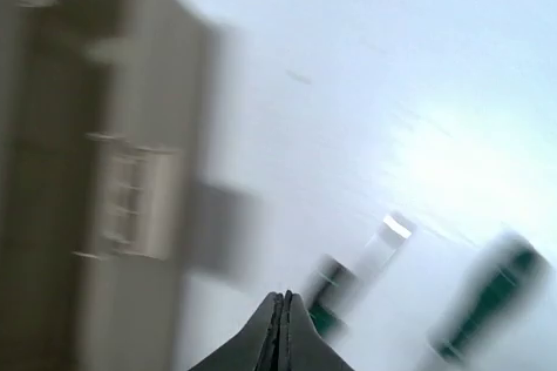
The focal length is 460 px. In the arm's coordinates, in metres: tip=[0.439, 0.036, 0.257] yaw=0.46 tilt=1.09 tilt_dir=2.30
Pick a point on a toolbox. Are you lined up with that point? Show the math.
Toolbox: at (70, 174)
Going straight down, the gripper lands at: (435, 309)
Error right in the picture ≈ -0.381 m
Error up in the picture ≈ 0.148 m
Picture right, in the arm's axes = (cos(yaw), sin(yaw)) = (cos(0.46), sin(0.46)) = (0.896, 0.444)
Picture up, in the arm's axes = (-sin(yaw), cos(yaw)) = (-0.444, 0.896)
Move = error right * picture right + error up * picture up = -0.381 * (0.896, 0.444) + 0.148 * (-0.444, 0.896) = (-0.407, -0.037) m
Goal = tip + move = (0.439, 0.036) + (-0.407, -0.037) = (0.032, -0.001) m
Length of the move = sqrt((-0.407)^2 + (-0.037)^2) = 0.409 m
Lined up (within 0.02 m)? 0.409 >= 0.02, so no
